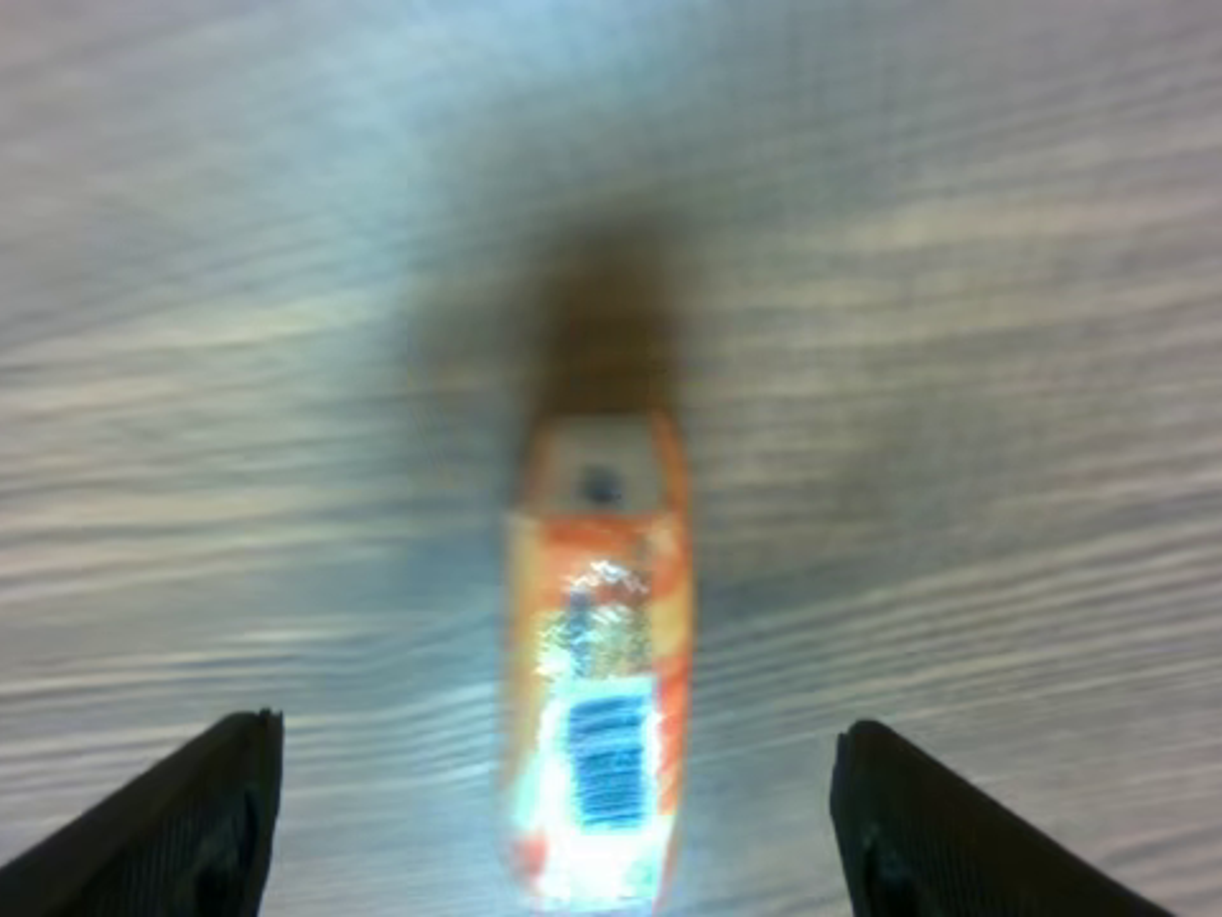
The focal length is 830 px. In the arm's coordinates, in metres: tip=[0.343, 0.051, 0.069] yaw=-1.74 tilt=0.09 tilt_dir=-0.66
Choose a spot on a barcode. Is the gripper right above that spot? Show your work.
Barcode: pixel (607, 722)
Spot straight below the gripper: (555, 638)
Offset right in the image: about 0.008 m
Offset up in the image: about -0.015 m
Image right, in the arm's axes = (cos(yaw), sin(yaw)) = (cos(-1.74), sin(-1.74)) = (-0.168, -0.986)
Image up, in the arm's axes = (-sin(yaw), cos(yaw)) = (0.986, -0.168)
Move = offset right * image right + offset up * image up = 0.008 * (-0.168, -0.986) + (-0.015) * (0.986, -0.168) = (-0.016, -0.005) m
Goal = tip + move = (0.343, 0.051) + (-0.016, -0.005) = (0.327, 0.046) m
Distance to move = sqrt((-0.016)^2 + (-0.005)^2) = 0.017 m
Lined up (within 0.02 m)? 0.017 < 0.02, so yes
